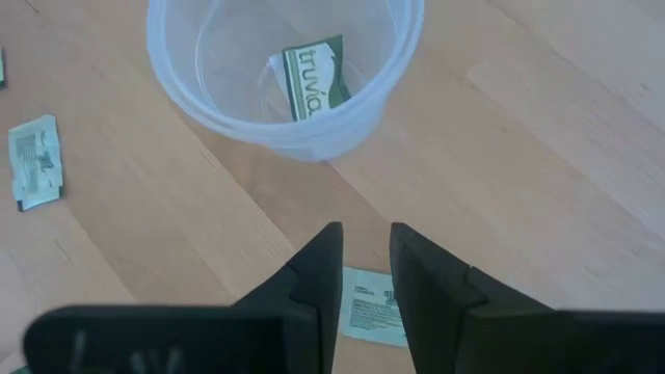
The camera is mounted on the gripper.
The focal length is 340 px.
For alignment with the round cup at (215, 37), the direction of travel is left.
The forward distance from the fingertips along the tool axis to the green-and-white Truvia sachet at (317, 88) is 11.8 centimeters.
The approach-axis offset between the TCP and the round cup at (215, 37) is 8.4 centimeters.
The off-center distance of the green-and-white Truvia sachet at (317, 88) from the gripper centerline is 1.9 centimeters to the left.
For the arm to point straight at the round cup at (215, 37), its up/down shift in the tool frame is 6.6 centimeters up.
